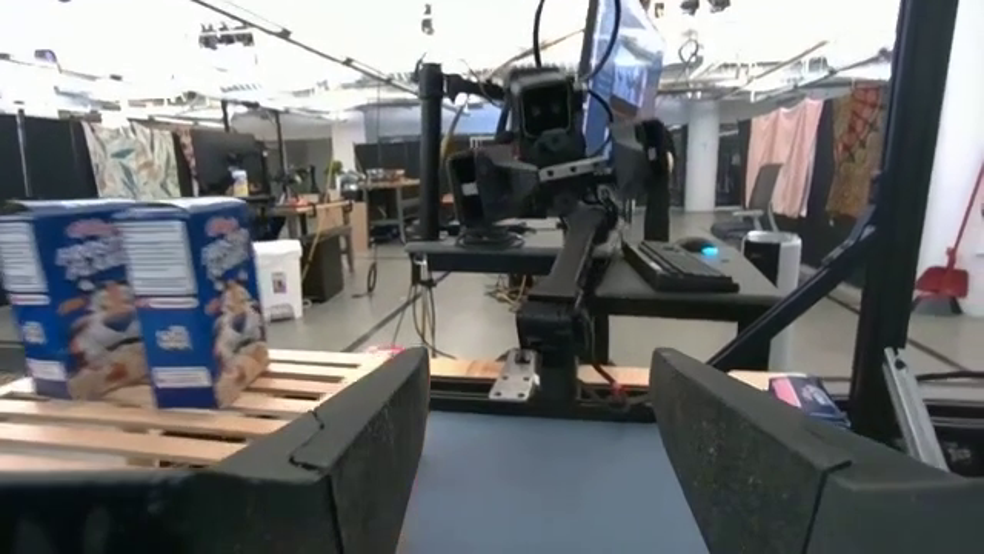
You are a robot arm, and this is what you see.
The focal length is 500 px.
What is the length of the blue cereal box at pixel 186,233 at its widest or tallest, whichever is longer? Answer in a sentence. I'd guess 12.7 centimeters.
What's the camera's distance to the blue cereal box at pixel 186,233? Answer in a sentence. That's 28.0 centimeters.
